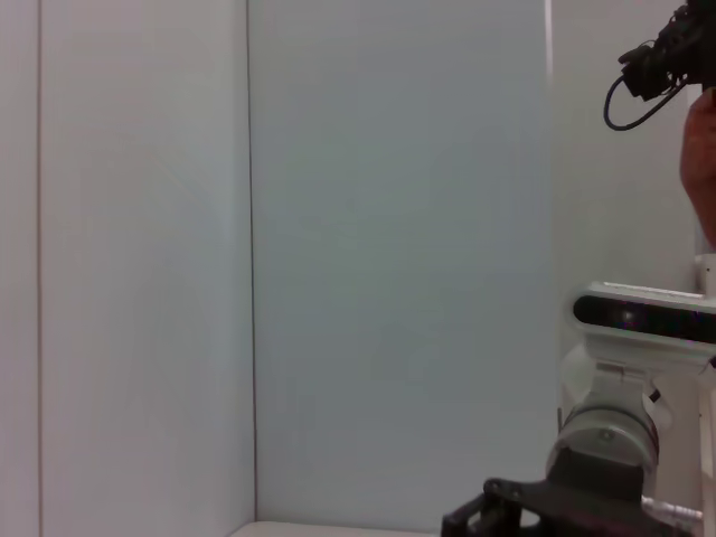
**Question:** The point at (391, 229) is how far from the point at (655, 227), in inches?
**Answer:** Roughly 12.1 inches.

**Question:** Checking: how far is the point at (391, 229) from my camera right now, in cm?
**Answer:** It's about 79.2 centimeters away.

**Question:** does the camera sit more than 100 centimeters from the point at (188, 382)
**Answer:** no

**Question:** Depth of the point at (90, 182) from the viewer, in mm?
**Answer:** About 576 millimeters from the camera.

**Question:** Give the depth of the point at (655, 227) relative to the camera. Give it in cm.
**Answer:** 80.3 centimeters or so.

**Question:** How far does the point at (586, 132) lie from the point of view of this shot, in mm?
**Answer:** Maybe 818 millimeters.

